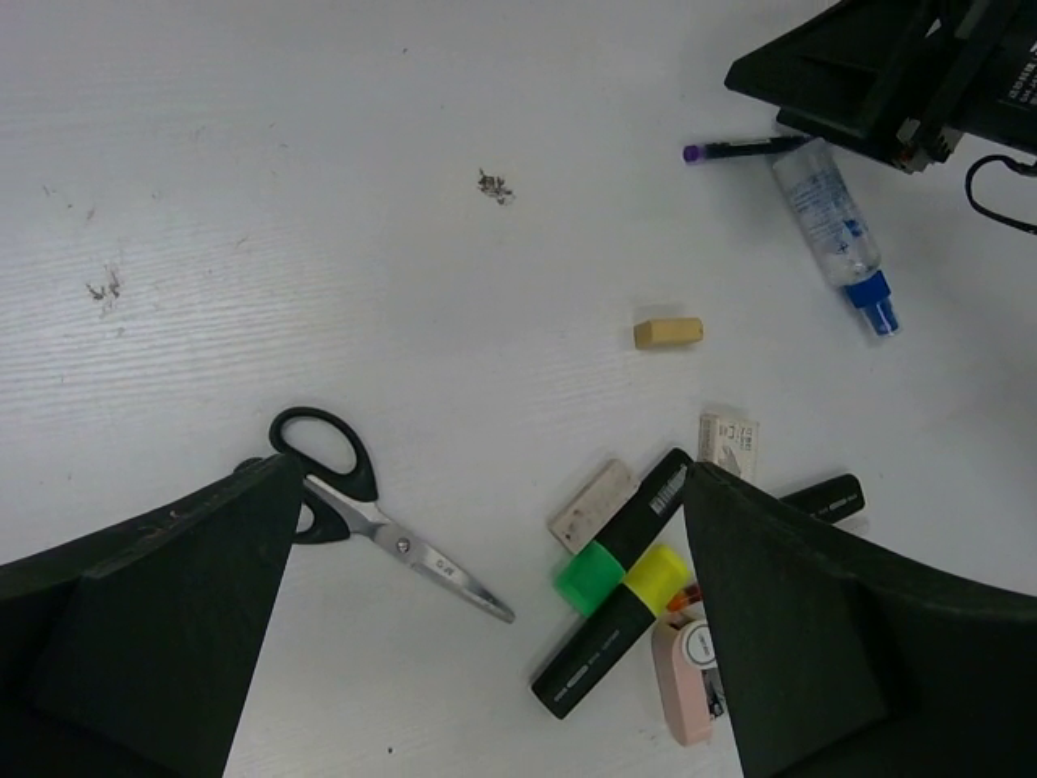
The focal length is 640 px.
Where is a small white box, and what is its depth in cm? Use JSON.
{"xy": [729, 441], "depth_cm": 35.7}
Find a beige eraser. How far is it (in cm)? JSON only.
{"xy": [653, 333], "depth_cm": 34.4}
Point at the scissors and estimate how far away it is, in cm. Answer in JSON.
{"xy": [341, 498], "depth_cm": 30.7}
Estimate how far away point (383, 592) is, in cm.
31.3
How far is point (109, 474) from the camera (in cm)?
28.4
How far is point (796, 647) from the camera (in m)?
0.089
